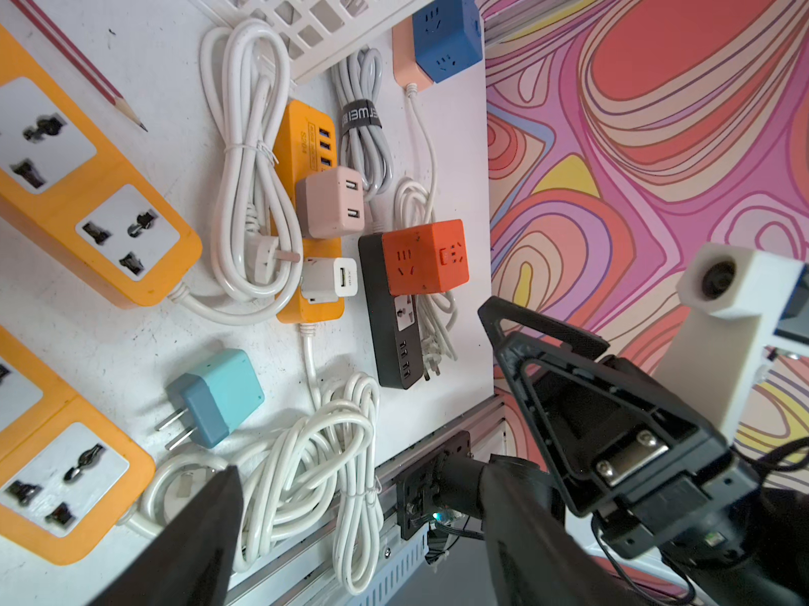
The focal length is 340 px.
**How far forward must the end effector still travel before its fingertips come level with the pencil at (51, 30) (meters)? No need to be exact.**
0.14 m.

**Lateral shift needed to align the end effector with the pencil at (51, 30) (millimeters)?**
Left: 154 mm.

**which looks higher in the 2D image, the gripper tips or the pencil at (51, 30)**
The pencil at (51, 30).

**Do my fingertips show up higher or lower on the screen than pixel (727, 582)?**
Higher.

